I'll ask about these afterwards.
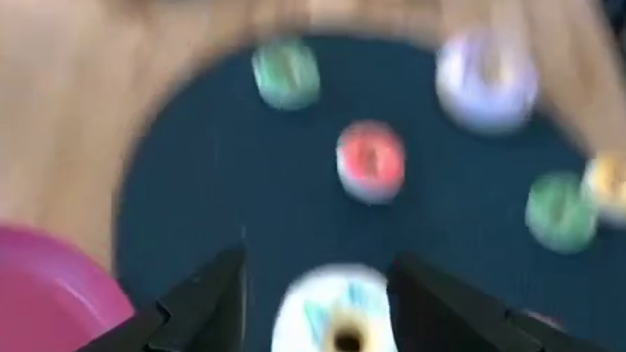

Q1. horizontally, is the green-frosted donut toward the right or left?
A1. right

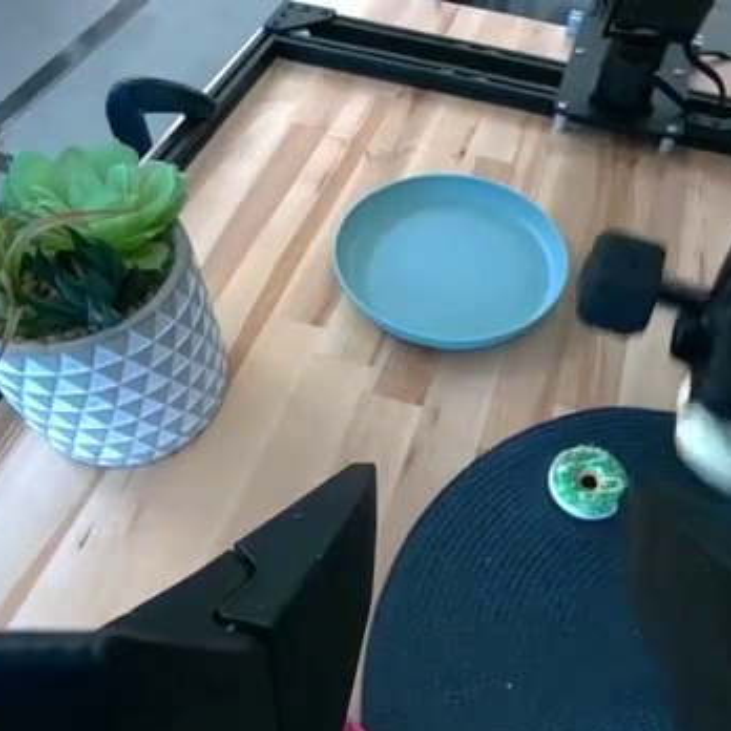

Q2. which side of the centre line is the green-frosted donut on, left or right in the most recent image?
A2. right

